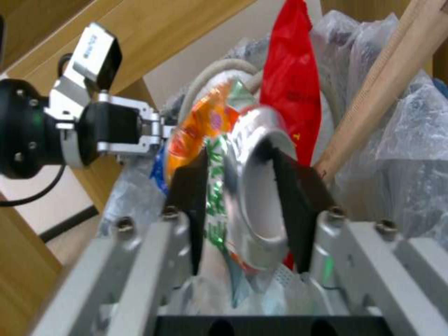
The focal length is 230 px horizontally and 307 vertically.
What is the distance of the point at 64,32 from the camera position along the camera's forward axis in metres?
0.310

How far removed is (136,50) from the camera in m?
0.318

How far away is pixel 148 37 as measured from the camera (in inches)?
12.25

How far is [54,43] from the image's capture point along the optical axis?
31.6cm

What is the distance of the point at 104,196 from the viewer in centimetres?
41.9

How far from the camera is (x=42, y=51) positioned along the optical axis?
320 mm

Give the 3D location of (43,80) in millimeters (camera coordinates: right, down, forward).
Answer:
(-268, -92, 331)

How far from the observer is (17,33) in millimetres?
576

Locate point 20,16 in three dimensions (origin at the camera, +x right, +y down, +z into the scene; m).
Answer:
(-0.512, -0.276, 0.564)

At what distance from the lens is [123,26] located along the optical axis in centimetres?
30.7

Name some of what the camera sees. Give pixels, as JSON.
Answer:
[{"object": "orange crushed can", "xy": [243, 186]}]
